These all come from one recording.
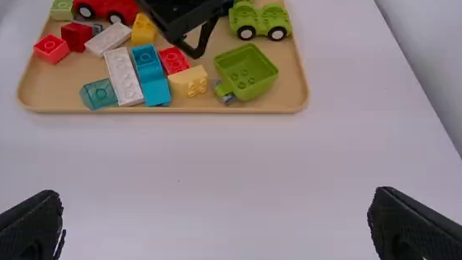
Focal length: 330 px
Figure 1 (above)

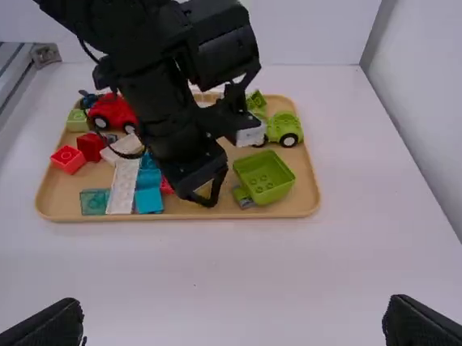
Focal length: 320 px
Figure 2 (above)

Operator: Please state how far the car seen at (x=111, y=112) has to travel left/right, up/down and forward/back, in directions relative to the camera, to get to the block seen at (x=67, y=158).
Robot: left by 4.2 centimetres, down by 7.7 centimetres, back by 5.1 centimetres
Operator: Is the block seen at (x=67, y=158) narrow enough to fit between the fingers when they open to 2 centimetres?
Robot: nope
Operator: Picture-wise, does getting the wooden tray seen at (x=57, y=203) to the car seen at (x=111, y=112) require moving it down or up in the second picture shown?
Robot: up
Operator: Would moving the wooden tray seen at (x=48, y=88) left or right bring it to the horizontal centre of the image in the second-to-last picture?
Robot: right
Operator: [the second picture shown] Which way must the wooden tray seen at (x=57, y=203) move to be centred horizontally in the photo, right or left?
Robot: right
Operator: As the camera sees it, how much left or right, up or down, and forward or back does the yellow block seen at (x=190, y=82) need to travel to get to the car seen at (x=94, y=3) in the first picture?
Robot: left by 15.2 centimetres, up by 12.0 centimetres, forward by 8.1 centimetres
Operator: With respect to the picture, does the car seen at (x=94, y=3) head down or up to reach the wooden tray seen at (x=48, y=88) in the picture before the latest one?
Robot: down
